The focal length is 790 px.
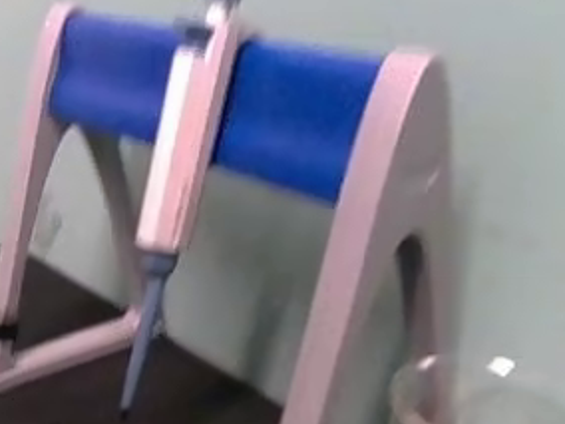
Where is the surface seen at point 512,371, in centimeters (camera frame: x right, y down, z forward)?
(11.8, 8.3, 42.0)

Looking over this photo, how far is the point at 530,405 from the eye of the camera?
1.339 ft

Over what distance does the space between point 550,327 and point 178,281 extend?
1.033 feet

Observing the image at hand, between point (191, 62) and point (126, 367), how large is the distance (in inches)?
11.84

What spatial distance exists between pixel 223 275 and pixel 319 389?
252 millimetres

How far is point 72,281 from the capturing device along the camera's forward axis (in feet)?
2.493

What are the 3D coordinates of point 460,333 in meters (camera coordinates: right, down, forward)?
(0.101, 0.071, 0.466)

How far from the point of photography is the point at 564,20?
1.313 ft

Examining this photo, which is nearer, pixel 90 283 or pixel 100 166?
pixel 100 166

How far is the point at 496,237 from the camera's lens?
44.2 cm

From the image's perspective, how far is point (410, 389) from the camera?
0.409 metres

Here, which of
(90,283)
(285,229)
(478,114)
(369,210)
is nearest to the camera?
(369,210)

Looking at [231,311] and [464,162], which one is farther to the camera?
[231,311]

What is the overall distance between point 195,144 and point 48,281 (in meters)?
0.408

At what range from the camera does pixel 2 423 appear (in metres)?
0.516

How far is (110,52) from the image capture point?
1.611 feet

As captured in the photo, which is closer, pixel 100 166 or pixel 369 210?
pixel 369 210

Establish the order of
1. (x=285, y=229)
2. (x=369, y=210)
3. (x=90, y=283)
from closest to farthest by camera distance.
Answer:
(x=369, y=210), (x=285, y=229), (x=90, y=283)

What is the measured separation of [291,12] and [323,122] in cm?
15.6

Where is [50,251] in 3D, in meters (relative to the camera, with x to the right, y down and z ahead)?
(-0.240, 0.040, 0.792)

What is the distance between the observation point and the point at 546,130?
0.414 metres

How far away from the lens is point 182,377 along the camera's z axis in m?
0.603

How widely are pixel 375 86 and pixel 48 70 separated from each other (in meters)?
0.259
